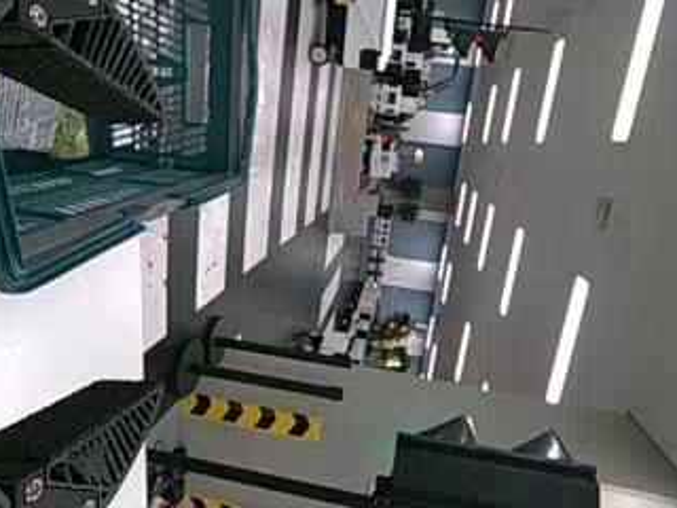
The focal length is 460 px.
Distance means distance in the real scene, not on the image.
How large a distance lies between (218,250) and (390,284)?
11.729 metres

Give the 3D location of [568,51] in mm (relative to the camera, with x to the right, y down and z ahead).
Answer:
(2697, -2379, 5363)

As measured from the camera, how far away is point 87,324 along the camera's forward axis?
0.496m

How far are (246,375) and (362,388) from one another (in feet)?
2.703

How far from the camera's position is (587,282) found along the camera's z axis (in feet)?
12.690

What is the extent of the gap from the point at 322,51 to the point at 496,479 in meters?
3.689

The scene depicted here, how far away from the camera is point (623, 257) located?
3.341 metres

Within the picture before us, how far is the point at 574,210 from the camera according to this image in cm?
443.0

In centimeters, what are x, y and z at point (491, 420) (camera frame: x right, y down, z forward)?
(91.0, 98.7, 272.5)

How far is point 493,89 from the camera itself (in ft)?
32.360

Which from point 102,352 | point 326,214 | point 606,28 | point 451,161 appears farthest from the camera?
point 451,161

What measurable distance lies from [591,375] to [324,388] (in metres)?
2.330

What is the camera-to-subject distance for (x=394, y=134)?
9816mm

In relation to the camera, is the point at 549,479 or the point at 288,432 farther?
the point at 288,432

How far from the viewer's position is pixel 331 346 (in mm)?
6568

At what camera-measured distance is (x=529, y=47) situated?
727.9 centimetres

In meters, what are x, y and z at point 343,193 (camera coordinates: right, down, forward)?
(0.082, -0.938, 7.143)

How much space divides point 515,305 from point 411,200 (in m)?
7.838

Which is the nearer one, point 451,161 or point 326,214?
point 326,214

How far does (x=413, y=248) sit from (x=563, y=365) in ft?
32.516

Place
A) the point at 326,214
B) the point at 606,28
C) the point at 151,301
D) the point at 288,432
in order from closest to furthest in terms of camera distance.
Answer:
the point at 151,301 < the point at 288,432 < the point at 606,28 < the point at 326,214

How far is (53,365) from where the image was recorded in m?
0.452

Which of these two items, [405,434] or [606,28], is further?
[606,28]
